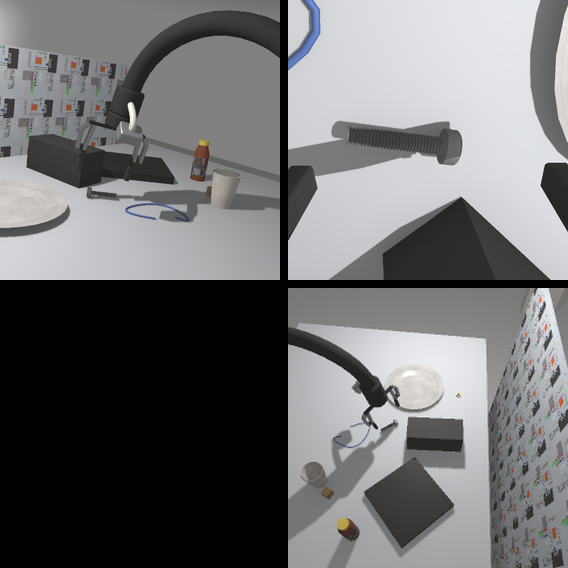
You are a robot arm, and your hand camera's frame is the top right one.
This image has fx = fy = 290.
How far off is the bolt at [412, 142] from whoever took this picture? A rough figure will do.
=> 17 cm.
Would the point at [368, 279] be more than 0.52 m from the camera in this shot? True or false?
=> False.
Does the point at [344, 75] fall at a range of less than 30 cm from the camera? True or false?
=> True.
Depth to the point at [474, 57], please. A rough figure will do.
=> 17 cm.
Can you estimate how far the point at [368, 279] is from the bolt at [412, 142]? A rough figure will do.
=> 15 cm.
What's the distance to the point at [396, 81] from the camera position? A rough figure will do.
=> 17 cm.
